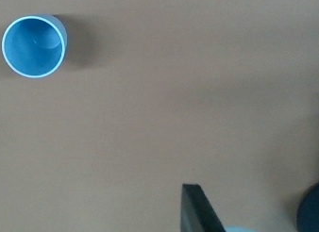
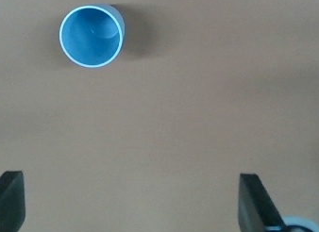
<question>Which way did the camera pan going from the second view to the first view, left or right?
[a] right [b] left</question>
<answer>a</answer>
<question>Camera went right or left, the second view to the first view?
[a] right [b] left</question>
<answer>a</answer>
